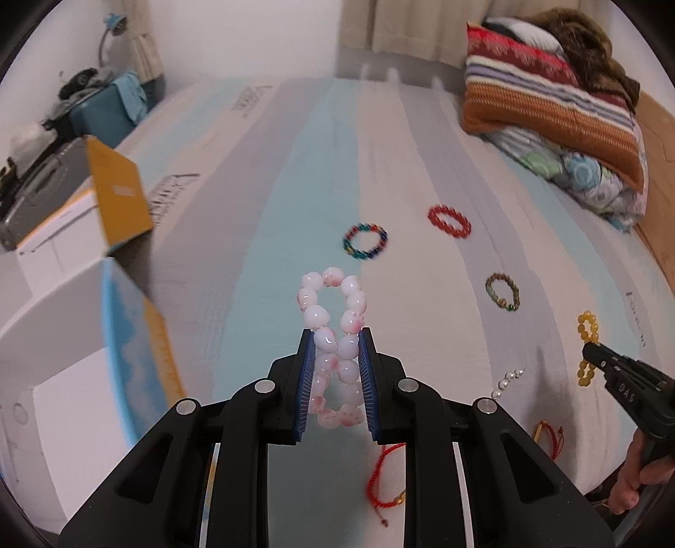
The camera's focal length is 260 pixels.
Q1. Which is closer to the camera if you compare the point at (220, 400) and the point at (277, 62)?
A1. point at (220, 400)

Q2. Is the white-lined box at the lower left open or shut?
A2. It is open.

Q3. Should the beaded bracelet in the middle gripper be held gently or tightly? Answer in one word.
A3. Gently

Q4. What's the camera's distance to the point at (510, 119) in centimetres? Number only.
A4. 53.4

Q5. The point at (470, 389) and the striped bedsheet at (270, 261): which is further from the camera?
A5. striped bedsheet at (270, 261)

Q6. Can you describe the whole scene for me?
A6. Two black grippers are working over a bed covered with a striped sheet, the middle one holding a pink and white beaded bracelet and the one on the right holding a yellow beaded one. Other bracelets and red cords are spread out on the sheet, with an open box at the lower left. Pillows and bedding are piled at the upper right, and bags and other belongings sit at the left by the wall.

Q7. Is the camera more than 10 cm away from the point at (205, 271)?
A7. yep

